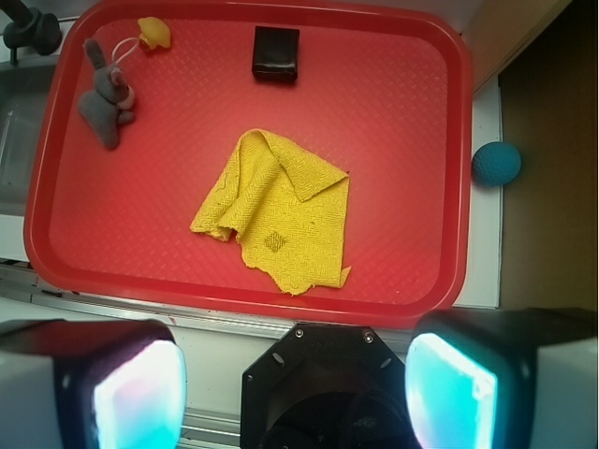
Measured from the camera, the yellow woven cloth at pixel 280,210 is 29 cm away.
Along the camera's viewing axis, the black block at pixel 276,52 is 29 cm out.
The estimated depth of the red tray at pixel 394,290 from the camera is 29 cm.
